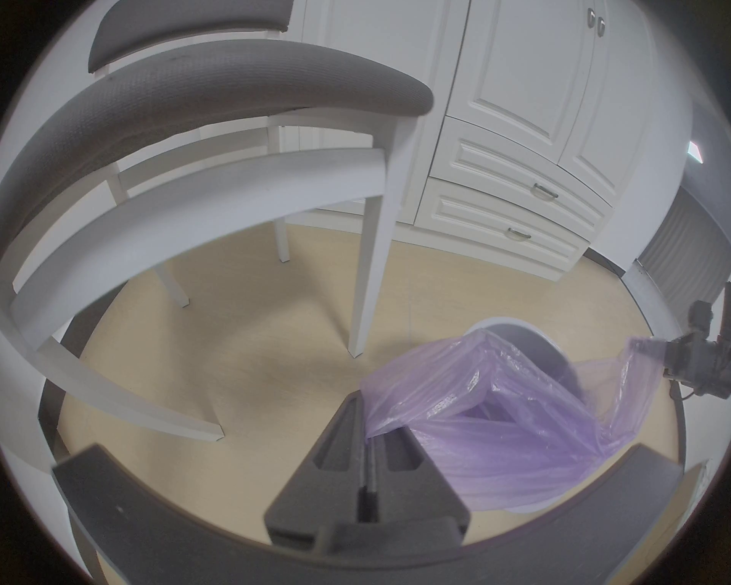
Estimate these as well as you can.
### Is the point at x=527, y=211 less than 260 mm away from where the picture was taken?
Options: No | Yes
No

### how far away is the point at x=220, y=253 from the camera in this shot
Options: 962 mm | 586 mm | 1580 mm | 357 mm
586 mm

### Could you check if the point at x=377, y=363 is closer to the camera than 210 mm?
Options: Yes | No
No

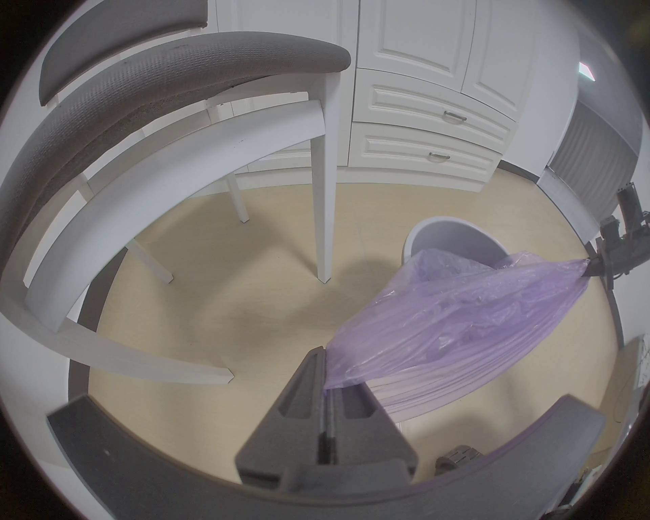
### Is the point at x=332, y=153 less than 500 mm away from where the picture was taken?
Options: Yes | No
Yes

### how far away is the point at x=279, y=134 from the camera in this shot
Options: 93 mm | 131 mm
131 mm

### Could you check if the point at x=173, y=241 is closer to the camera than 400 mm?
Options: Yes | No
No

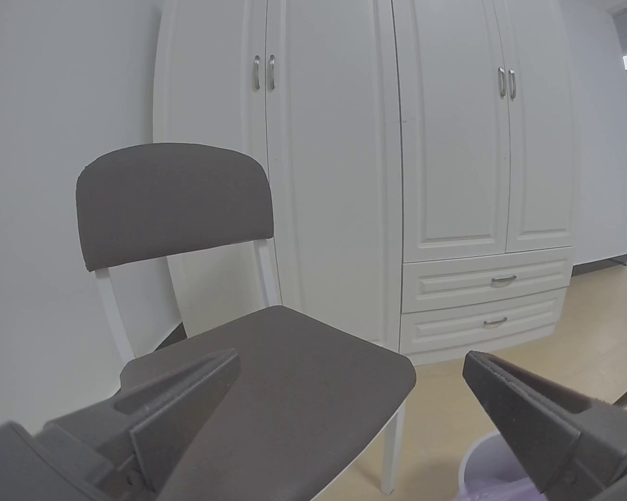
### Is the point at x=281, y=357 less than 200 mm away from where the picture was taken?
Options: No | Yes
No

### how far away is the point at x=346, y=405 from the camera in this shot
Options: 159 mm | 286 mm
286 mm

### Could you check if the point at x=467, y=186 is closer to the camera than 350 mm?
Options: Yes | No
No

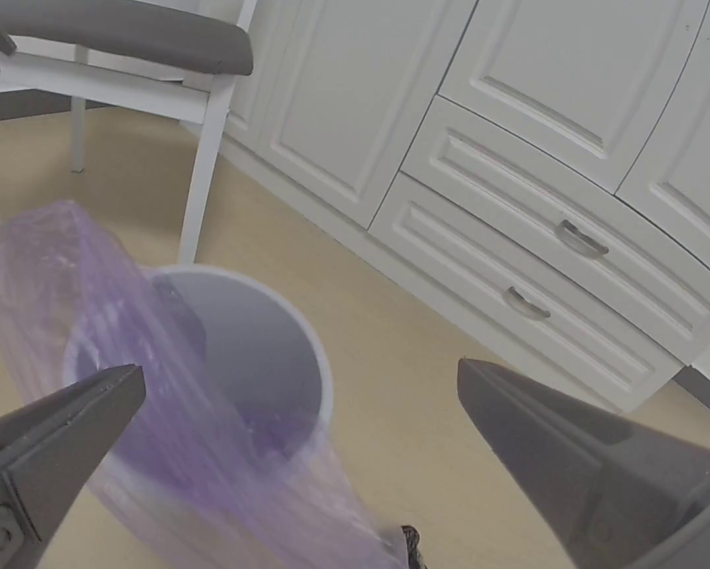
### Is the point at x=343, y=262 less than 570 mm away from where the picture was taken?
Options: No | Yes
No

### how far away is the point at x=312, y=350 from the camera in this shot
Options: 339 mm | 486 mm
339 mm

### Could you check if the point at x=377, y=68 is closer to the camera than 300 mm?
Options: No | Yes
No

